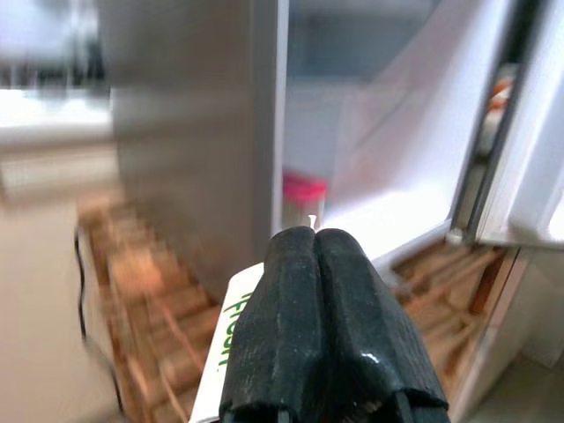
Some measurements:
Operator: Depth difference? point (x=442, y=246) vs. point (x=138, y=251).
Robot: About 7.9 cm
Operator: Camera-to-point (x=139, y=293) range?
Robot: About 39.4 cm
Operator: the depth at point (x=94, y=180)?
Robot: About 58.2 cm
